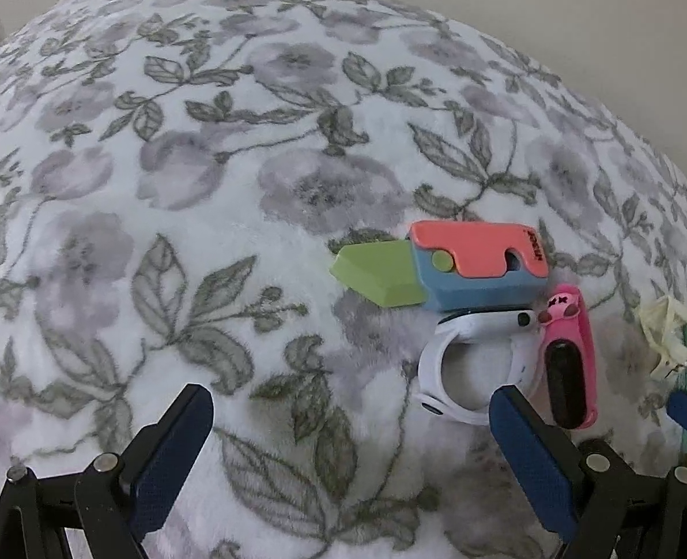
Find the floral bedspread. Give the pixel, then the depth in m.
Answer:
(178, 217), 0.159 m

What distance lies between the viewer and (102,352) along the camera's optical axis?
128 millimetres

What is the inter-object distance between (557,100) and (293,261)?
0.297m

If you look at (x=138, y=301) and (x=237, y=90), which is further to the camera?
(x=237, y=90)

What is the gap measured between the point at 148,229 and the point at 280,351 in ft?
0.292

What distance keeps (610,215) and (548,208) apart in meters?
0.071

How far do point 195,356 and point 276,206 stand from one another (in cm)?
8.0

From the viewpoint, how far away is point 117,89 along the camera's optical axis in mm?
194

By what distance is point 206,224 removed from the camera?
16.0cm

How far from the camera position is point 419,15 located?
0.934 ft

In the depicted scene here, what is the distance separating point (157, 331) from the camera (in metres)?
0.137

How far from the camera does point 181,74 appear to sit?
0.670 ft

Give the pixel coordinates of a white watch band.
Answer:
(466, 367)

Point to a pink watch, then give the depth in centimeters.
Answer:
(570, 356), 12.1 centimeters

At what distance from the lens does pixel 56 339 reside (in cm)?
12.5

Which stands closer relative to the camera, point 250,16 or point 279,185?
point 279,185

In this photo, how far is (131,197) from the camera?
0.160 m

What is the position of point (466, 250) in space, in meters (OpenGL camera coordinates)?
(0.055, 0.013, -0.152)

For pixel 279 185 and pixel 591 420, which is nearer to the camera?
pixel 591 420

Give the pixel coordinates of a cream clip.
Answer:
(668, 333)

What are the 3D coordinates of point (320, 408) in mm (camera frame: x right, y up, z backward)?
(-9, -52, -135)
